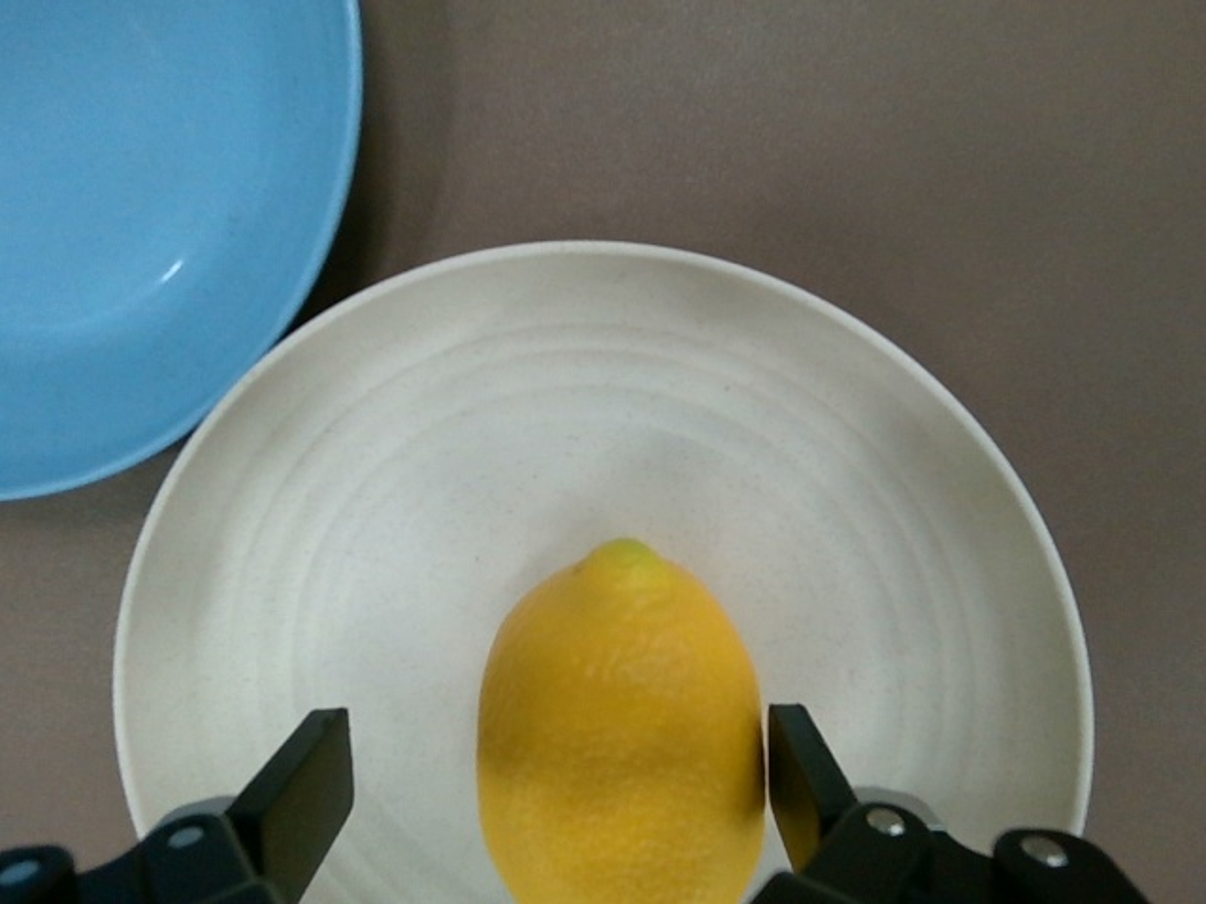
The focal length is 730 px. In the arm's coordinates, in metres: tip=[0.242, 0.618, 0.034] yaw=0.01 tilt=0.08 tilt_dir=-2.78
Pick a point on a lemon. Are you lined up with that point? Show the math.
Lemon: pixel (622, 726)
Where the gripper would land: (559, 720)
Offset right in the picture ≈ 0.015 m
Offset up in the picture ≈ 0.014 m
Picture right, in the arm's axes = (cos(yaw), sin(yaw)) = (cos(0.01), sin(0.01)) = (1.000, 0.010)
Picture up, in the arm's axes = (-sin(yaw), cos(yaw)) = (-0.010, 1.000)
Move = offset right × picture right + offset up × picture up = 0.015 × (1.000, 0.010) + 0.014 × (-0.010, 1.000) = (0.015, 0.014) m
Target = tip + move = (0.242, 0.618) + (0.015, 0.014) = (0.257, 0.632) m
Distance to move = √(0.015² + 0.014²) = 0.021 m
Lined up (within 0.02 m)? 0.021 ≥ 0.02, so no
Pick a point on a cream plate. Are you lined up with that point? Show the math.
Cream plate: pixel (905, 490)
Where the gripper would land: (559, 720)
Offset right in the picture ≈ 0.078 m
Offset up in the picture ≈ 0.049 m
Picture right, in the arm's axes = (cos(yaw), sin(yaw)) = (cos(0.01), sin(0.01)) = (1.000, 0.010)
Picture up, in the arm's axes = (-sin(yaw), cos(yaw)) = (-0.010, 1.000)
Move = offset right × picture right + offset up × picture up = 0.078 × (1.000, 0.010) + 0.049 × (-0.010, 1.000) = (0.078, 0.050) m
Target = tip + move = (0.242, 0.618) + (0.078, 0.050) = (0.320, 0.668) m
Distance to move = √(0.078² + 0.050²) = 0.093 m
Lined up (within 0.02 m)? 0.093 ≥ 0.02, so no
